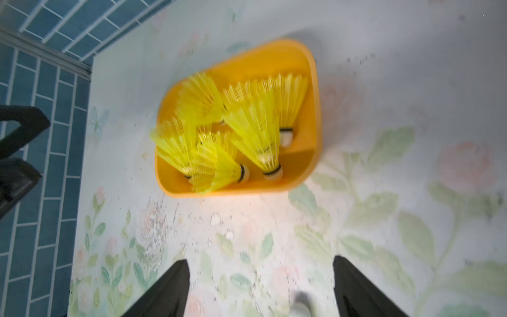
the shuttlecock near <252, 120> target offset from fingertips	left by 0.2 inches, up by 1.6 inches and forward by 5.2 inches
